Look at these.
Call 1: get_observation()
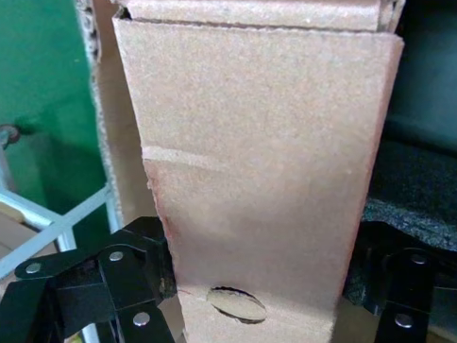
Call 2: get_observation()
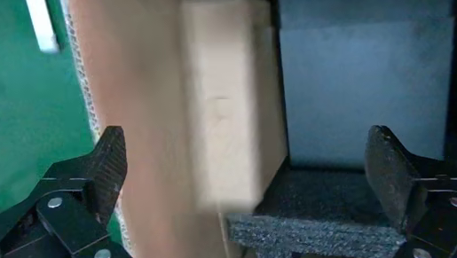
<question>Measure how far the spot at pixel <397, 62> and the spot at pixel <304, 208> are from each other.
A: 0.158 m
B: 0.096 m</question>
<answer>A</answer>
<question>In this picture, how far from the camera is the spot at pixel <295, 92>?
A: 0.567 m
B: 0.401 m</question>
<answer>B</answer>
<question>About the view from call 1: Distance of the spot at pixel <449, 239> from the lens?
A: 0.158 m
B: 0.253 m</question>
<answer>B</answer>
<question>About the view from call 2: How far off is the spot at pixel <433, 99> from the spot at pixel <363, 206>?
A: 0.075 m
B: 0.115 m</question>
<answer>B</answer>
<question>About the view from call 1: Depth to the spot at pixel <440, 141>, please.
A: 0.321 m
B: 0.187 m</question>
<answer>A</answer>
